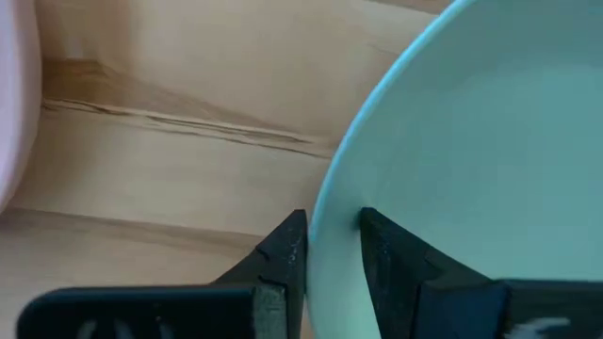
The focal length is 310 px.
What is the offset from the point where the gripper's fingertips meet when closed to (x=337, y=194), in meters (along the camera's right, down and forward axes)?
(-0.001, -0.010, -0.007)

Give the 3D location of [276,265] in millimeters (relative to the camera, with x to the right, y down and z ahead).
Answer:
(-7, 20, 65)

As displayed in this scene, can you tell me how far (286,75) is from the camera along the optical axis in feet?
0.324

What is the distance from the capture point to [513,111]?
103 mm

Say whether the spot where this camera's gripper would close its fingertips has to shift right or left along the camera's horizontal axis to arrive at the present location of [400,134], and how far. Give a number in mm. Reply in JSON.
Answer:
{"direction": "right", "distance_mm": 21}

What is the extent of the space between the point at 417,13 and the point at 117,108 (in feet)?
0.331

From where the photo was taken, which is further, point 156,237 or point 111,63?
point 156,237

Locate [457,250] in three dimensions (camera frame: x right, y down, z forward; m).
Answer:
(0.059, 0.032, 0.120)

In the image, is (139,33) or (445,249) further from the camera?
(445,249)

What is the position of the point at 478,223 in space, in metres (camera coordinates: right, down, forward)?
(0.065, 0.021, 0.117)

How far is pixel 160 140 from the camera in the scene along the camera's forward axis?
0.105m

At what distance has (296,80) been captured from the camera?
99 mm

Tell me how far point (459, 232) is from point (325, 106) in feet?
0.232

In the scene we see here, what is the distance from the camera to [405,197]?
0.111 m

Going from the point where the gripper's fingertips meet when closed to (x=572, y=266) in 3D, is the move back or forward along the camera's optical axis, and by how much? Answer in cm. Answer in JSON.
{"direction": "forward", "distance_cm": 1.8}

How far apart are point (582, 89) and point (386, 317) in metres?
0.099

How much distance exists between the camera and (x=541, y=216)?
0.386 feet

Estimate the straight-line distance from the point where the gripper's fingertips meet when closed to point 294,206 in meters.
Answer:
0.019

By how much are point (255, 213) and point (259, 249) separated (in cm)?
4.6

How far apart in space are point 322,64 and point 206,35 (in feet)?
0.120

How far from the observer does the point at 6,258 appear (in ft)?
0.401

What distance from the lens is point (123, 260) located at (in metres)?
0.125

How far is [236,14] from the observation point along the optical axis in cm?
9.1
